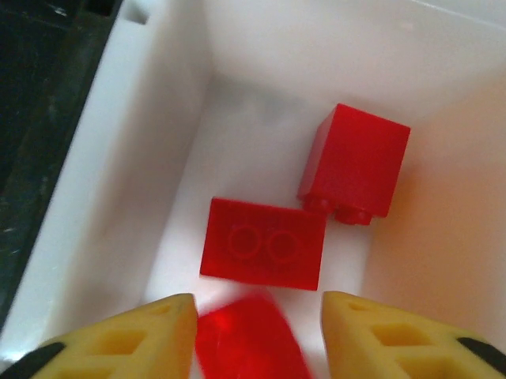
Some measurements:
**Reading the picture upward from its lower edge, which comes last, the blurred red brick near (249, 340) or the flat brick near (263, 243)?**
The flat brick

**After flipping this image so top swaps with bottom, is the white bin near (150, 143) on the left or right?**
Left

